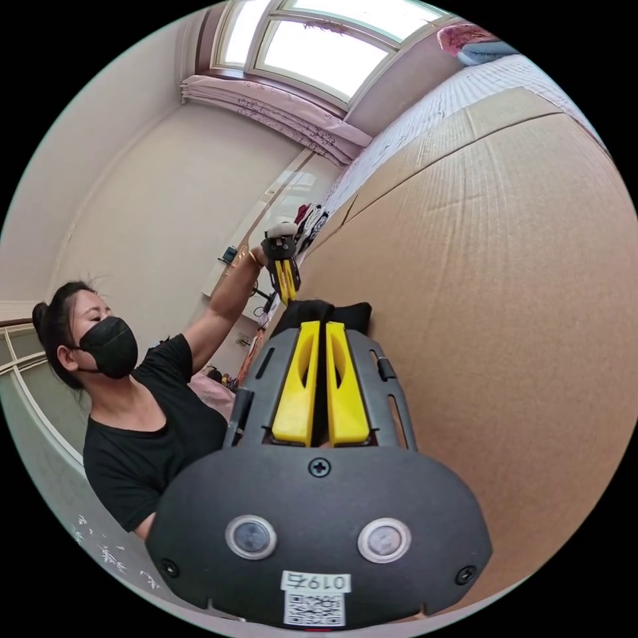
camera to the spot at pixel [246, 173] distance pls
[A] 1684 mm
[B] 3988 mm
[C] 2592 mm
C
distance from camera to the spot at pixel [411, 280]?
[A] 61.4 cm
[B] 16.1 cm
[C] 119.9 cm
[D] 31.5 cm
D
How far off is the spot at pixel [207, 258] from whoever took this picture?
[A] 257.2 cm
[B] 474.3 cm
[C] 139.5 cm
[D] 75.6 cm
A
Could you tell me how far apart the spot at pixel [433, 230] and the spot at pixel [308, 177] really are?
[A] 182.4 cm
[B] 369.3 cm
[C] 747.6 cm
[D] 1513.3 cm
B
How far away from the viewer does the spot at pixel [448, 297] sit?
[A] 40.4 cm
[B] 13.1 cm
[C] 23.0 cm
C
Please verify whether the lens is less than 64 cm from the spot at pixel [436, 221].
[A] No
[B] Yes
B
